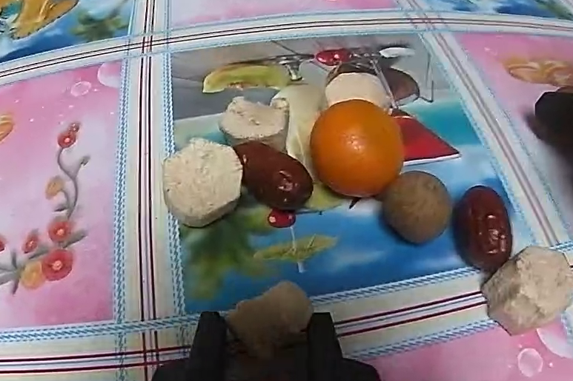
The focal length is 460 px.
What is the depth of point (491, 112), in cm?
18.3
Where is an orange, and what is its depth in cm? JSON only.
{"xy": [354, 136], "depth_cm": 14.0}
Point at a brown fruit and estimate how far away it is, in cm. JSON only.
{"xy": [416, 203], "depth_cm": 13.5}
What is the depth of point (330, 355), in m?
0.100
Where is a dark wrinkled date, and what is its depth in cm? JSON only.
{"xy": [482, 229], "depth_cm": 13.4}
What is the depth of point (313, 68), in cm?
19.6
